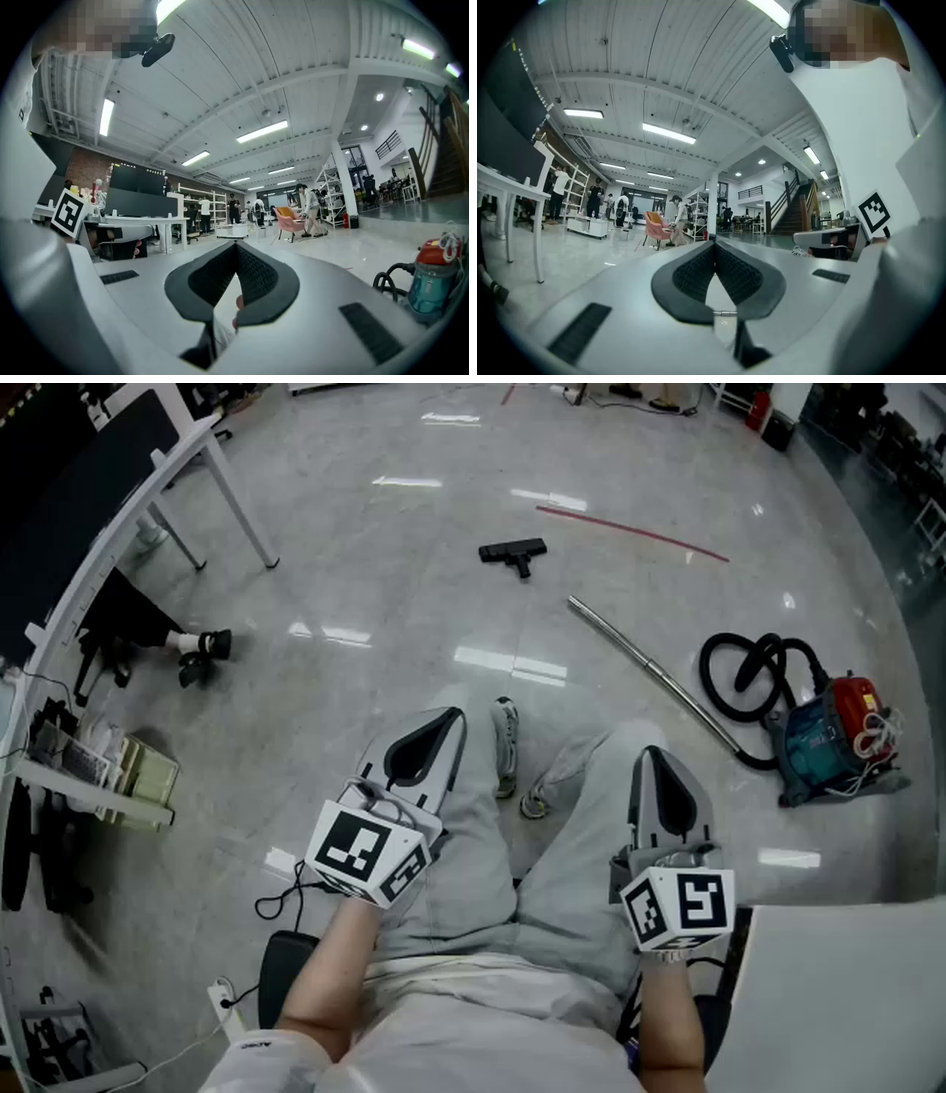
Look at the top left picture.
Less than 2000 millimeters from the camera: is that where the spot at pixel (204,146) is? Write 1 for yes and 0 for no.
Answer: 0
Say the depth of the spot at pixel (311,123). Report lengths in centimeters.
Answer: 250 centimeters.
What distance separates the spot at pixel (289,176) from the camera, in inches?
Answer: 216 inches.
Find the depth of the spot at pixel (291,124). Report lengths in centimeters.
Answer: 259 centimeters.
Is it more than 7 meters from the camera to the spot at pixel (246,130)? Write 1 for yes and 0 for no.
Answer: 0
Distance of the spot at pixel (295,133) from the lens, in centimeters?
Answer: 296 centimeters.
